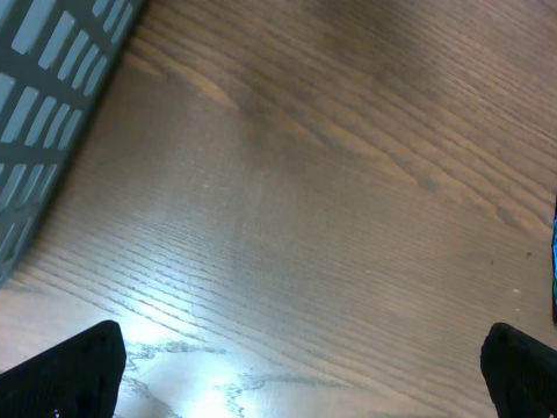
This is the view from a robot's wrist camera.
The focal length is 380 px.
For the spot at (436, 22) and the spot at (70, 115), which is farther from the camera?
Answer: the spot at (436, 22)
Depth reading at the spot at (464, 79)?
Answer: ~0.316 metres
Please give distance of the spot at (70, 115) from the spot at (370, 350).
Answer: ~0.288 metres
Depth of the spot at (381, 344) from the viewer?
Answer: ~0.321 metres
